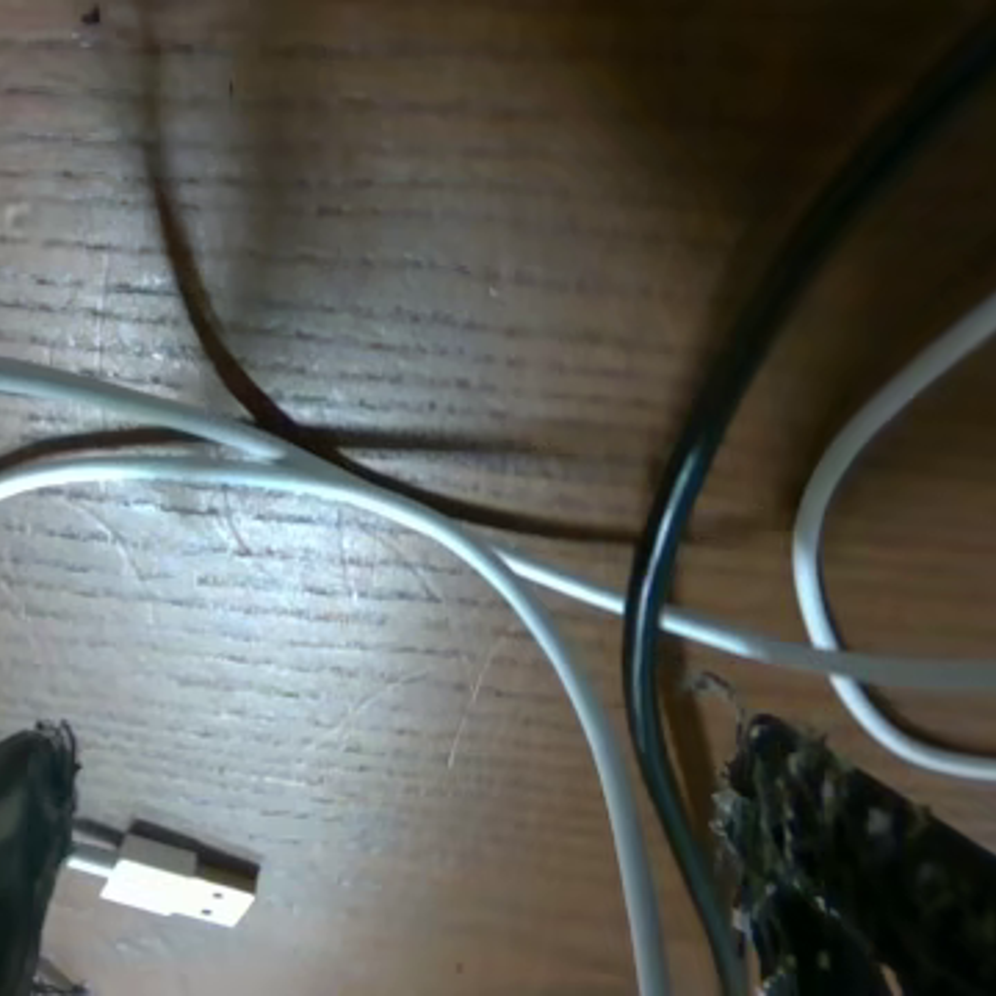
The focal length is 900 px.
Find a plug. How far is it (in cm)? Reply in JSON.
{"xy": [164, 881], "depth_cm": 16.2}
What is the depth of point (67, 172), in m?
0.097
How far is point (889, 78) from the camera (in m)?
0.086
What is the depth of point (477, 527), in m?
0.119
